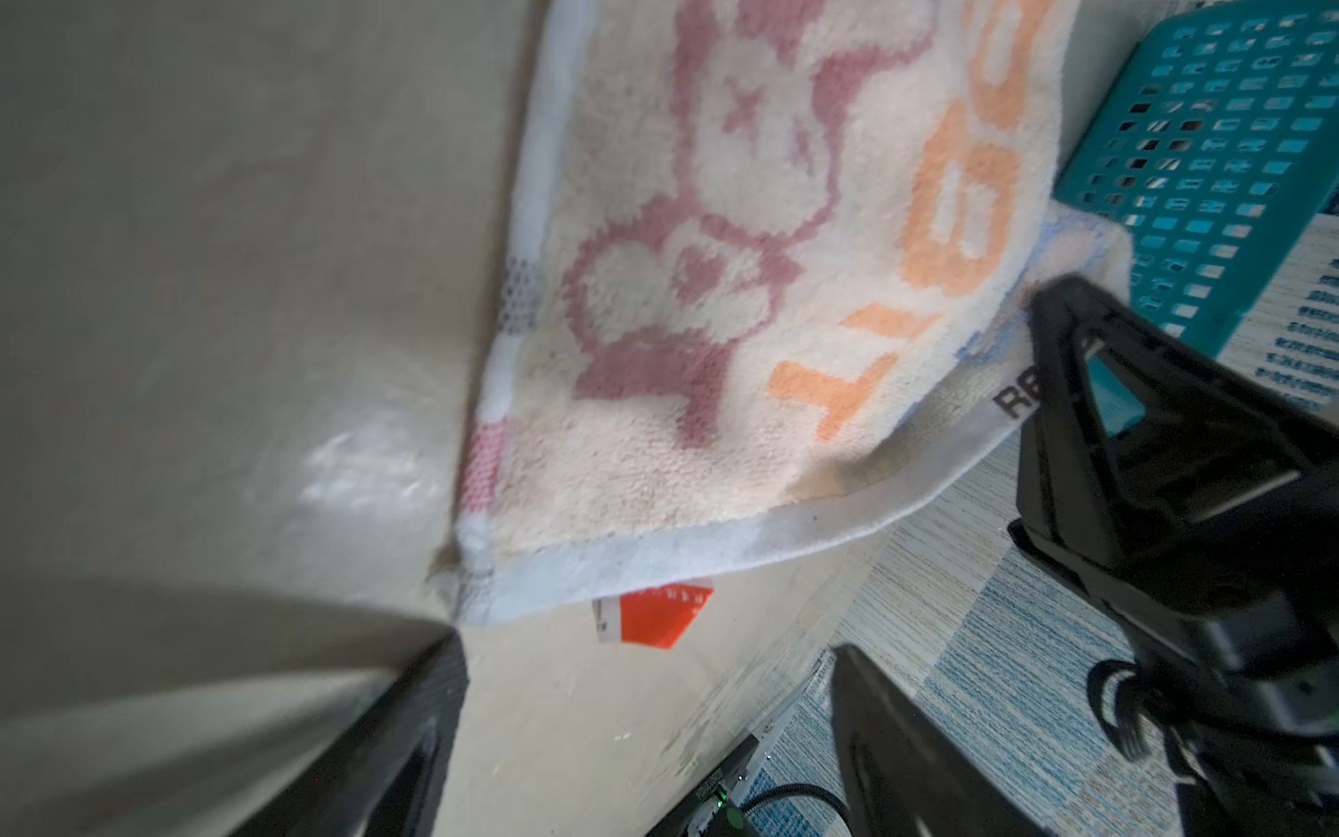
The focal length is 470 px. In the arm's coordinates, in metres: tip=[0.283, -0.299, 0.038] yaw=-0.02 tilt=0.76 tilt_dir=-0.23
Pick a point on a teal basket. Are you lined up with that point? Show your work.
Teal basket: at (1197, 184)
Going straight down, the gripper lands at: (588, 613)
Gap right in the picture ~ 0.388 m
Gap up in the picture ~ 0.042 m
Picture right, in the arm's axes = (cos(yaw), sin(yaw)) = (cos(-0.02), sin(-0.02)) = (1.000, -0.020)
Picture up, in the arm's axes = (-sin(yaw), cos(yaw)) = (0.020, 1.000)
Move = gap right * picture right + gap up * picture up = 0.388 * (1.000, -0.020) + 0.042 * (0.020, 1.000) = (0.389, 0.034) m
New position = tip + move = (0.283, -0.299) + (0.389, 0.034) = (0.672, -0.265) m
Distance to move = sqrt(0.389**2 + 0.034**2) = 0.390 m
Lined up (within 0.02 m)? 0.390 >= 0.02, so no
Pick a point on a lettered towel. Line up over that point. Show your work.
Lettered towel: at (783, 210)
Going straight down, the gripper lands at: (588, 613)
Gap right in the picture ~ 0.047 m
Gap up in the picture ~ 0.074 m
Picture right, in the arm's axes = (cos(yaw), sin(yaw)) = (cos(-0.02), sin(-0.02)) = (1.000, -0.020)
Picture up, in the arm's axes = (-sin(yaw), cos(yaw)) = (0.020, 1.000)
Move = gap right * picture right + gap up * picture up = 0.047 * (1.000, -0.020) + 0.074 * (0.020, 1.000) = (0.048, 0.073) m
New position = tip + move = (0.283, -0.299) + (0.048, 0.073) = (0.331, -0.226) m
Distance to move = sqrt(0.048**2 + 0.073**2) = 0.087 m
Lined up already (within 0.02 m)? 0.087 >= 0.02, so no
